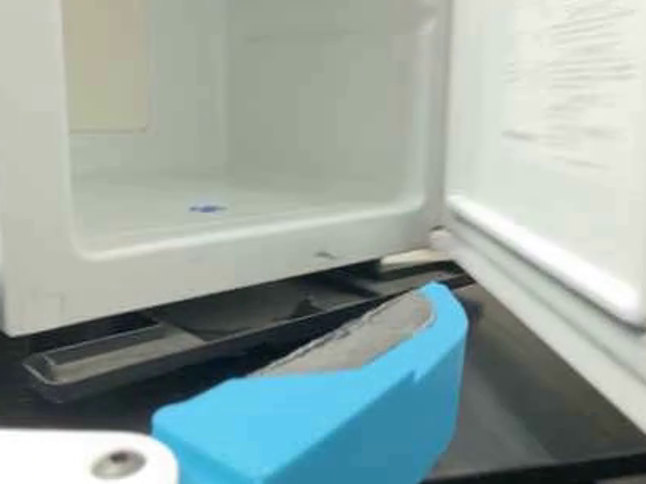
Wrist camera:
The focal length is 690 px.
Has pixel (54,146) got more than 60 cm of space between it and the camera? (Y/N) N
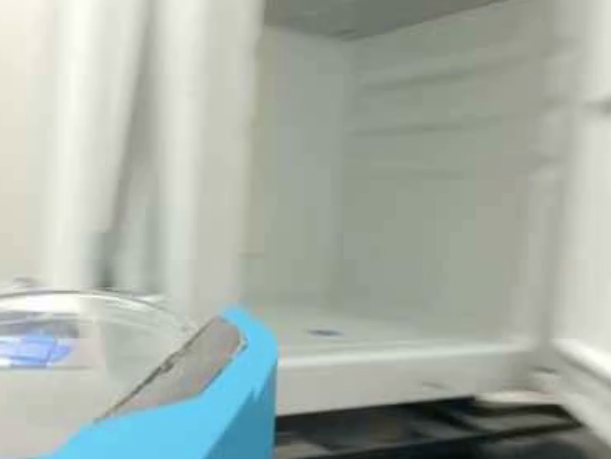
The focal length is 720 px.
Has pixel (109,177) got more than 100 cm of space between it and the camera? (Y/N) N
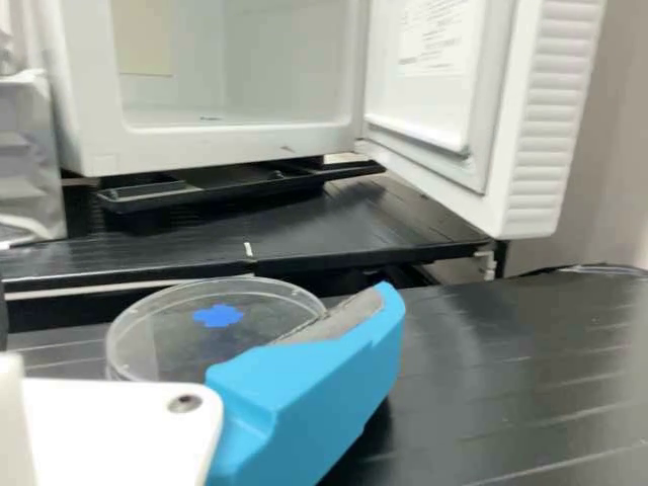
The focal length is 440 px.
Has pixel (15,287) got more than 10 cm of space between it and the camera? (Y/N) Y
